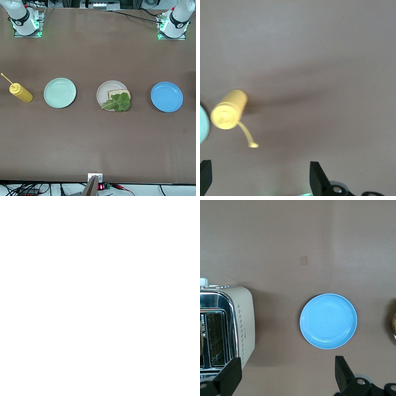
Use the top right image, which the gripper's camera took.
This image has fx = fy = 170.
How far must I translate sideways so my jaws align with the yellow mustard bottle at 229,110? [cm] left 8.9 cm
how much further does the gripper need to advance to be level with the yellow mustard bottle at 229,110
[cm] about 22.7 cm
